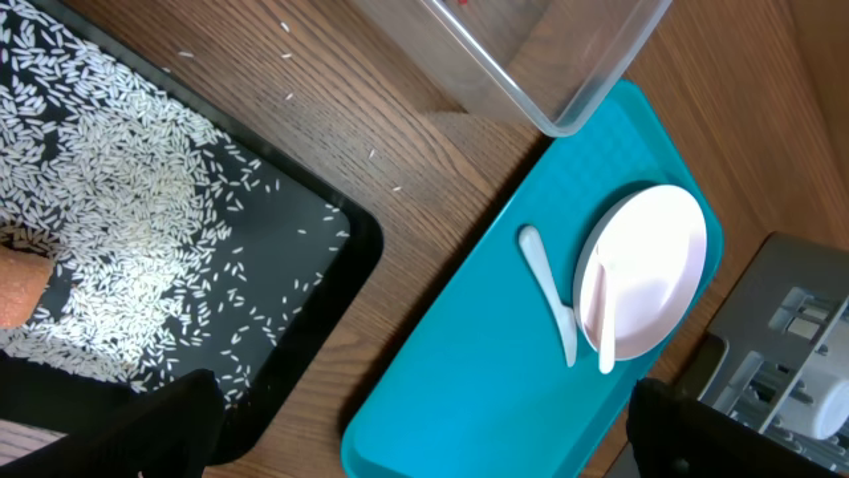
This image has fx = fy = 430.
Input: Would the black tray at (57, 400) remain out ahead of the end effector after it moves 20 cm forward?
[a] Yes
[b] No
Output: b
Input: Distance and direction, both horizontal and vertical, from the gripper's aim to the black tray?
[a] 20 cm right and 11 cm down
[b] 20 cm left and 11 cm down
[c] 20 cm left and 11 cm up
[d] 20 cm right and 11 cm up
Output: b
